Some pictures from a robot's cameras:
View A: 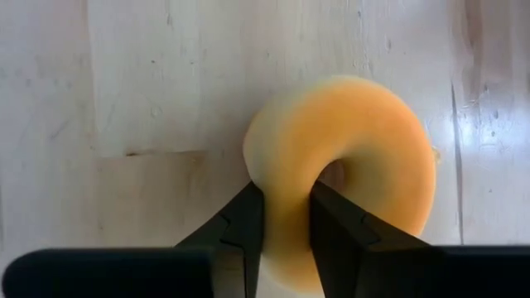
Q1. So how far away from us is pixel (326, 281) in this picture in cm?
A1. approximately 8.2 cm

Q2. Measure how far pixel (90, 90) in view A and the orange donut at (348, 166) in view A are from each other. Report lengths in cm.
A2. approximately 10.6 cm

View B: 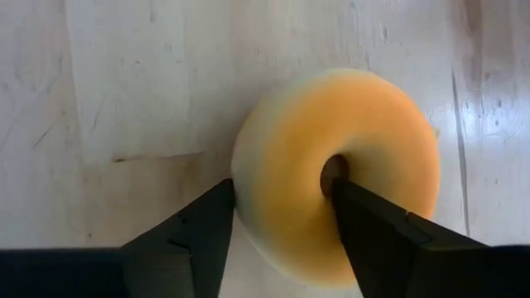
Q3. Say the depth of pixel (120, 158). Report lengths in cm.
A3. approximately 10.5 cm

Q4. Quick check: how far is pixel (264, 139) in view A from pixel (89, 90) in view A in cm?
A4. approximately 7.3 cm

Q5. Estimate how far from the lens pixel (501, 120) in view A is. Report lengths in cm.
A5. approximately 15.2 cm

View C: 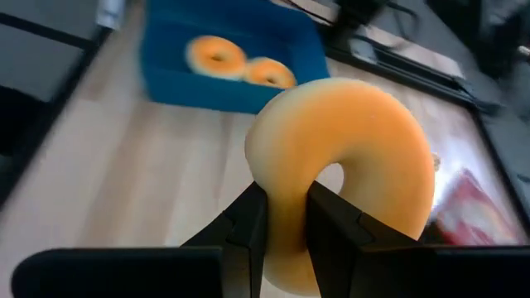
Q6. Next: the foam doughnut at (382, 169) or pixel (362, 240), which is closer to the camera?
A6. pixel (362, 240)

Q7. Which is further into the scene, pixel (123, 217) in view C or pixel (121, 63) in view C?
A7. pixel (121, 63) in view C

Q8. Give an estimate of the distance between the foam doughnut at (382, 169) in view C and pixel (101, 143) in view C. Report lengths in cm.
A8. approximately 29.9 cm

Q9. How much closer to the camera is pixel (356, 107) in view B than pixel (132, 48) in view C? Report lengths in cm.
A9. 28.3 cm

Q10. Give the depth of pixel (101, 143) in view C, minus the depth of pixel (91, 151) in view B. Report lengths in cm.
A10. 19.4 cm

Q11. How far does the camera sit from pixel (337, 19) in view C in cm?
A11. approximately 48.8 cm

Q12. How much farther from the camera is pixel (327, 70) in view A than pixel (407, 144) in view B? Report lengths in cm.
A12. 2.7 cm

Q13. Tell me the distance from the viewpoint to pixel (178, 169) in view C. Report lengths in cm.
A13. approximately 31.1 cm

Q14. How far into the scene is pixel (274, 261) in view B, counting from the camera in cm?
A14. approximately 9.5 cm

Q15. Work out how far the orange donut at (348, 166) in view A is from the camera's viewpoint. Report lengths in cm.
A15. approximately 10.7 cm

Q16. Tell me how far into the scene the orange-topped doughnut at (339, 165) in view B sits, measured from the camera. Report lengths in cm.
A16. approximately 11.2 cm

